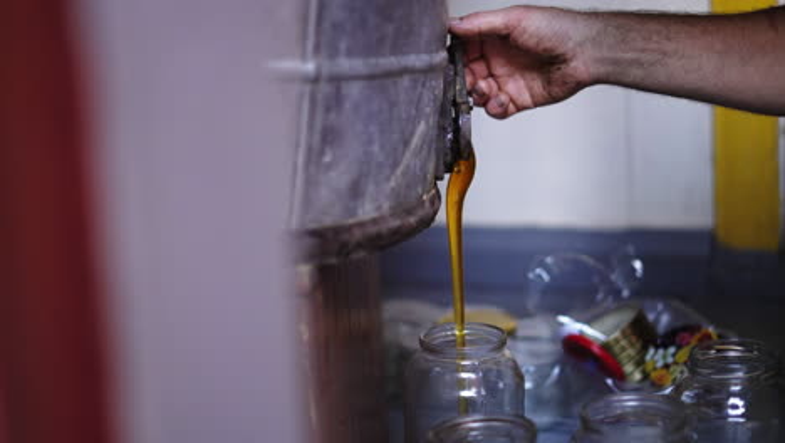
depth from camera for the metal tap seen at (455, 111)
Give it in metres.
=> 1.17 meters
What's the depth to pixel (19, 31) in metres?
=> 0.70 meters
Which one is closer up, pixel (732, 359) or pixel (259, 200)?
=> Pixel (259, 200)
